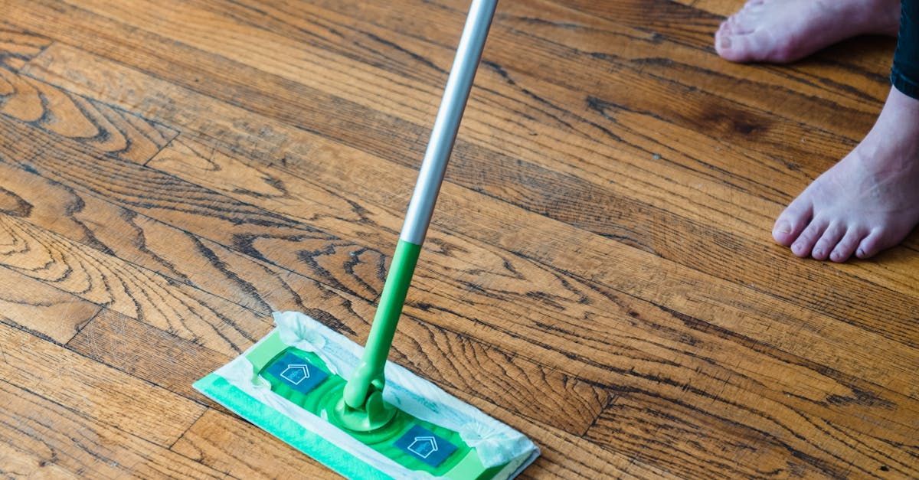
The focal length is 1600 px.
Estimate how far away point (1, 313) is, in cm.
135.9
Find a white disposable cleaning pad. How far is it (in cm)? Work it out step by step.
Position in the image: (394, 394)
Edge pixels: (226, 364), (537, 455)
Size in the image = √((537 − 226)² + (455 − 364)²) = 324 px
Actual size ≈ 26.2 cm
Distance = focal length × actual size / size in the image = 1600 × 26.2 / 324 = 129.4 cm
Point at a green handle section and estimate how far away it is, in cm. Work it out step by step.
Position in the image: (383, 328)
Edge pixels: (355, 406), (410, 243)
Size in the image = √((410 − 355)² + (406 − 243)²) = 172 px
Actual size ≈ 13.4 cm
Distance = focal length × actual size / size in the image = 1600 × 13.4 / 172 = 124.7 cm
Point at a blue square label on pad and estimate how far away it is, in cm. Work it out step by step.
Position in the image: (426, 446)
Edge pixels: (400, 437), (452, 452)
Size in the image = √((452 − 400)² + (452 − 437)²) = 54 px
Actual size ≈ 4.3 cm
Distance = focal length × actual size / size in the image = 1600 × 4.3 / 54 = 127.4 cm
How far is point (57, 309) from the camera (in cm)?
136.6
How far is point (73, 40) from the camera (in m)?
1.708
